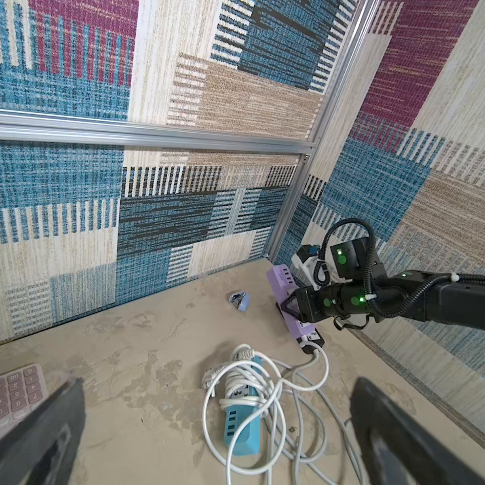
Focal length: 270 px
Lining the jaws up with the blue power strip requires a translation of 4.4 cm right and 39.6 cm down.
For the fingertips to be even with the blue power strip, the arm must advance 18.4 cm.
